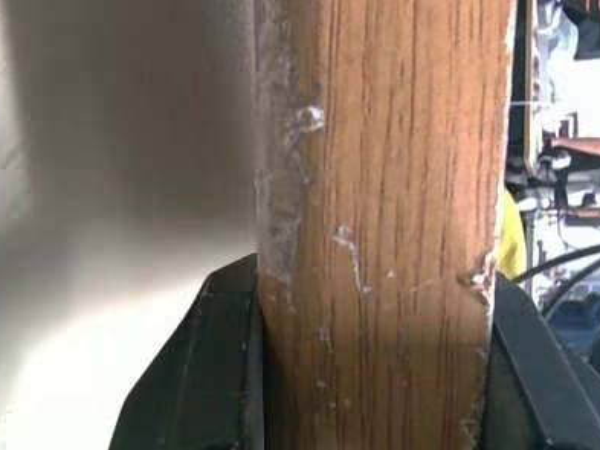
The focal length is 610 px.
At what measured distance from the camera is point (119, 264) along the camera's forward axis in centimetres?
12.6

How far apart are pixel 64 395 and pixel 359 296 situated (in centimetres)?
7.4

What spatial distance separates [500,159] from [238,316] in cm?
3.5

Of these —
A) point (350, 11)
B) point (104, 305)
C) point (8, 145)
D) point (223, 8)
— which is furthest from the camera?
point (223, 8)

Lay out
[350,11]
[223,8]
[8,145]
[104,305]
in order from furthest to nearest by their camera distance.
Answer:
1. [223,8]
2. [104,305]
3. [8,145]
4. [350,11]

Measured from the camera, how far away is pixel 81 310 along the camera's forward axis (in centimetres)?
11.6

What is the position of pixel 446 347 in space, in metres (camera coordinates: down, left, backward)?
(0.014, -0.016, -0.066)

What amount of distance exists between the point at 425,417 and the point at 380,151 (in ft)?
0.10

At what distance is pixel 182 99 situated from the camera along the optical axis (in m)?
0.14

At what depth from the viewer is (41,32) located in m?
0.11

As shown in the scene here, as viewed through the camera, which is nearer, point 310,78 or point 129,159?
point 310,78

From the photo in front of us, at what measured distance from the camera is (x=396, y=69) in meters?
0.06

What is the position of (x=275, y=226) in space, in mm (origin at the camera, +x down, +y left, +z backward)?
(0, 3, -67)

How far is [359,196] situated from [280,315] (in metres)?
0.02

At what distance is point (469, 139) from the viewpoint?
6.3cm

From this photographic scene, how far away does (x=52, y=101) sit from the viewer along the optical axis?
0.358ft

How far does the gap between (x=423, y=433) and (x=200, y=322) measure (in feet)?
0.10

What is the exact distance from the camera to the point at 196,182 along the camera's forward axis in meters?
0.15

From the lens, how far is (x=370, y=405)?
6.8 cm

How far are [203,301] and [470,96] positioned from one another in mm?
40

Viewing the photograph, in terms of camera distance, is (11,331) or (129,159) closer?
(11,331)

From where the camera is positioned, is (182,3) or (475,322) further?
(182,3)

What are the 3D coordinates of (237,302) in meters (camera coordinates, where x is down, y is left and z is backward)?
(0.010, 0.008, -0.075)
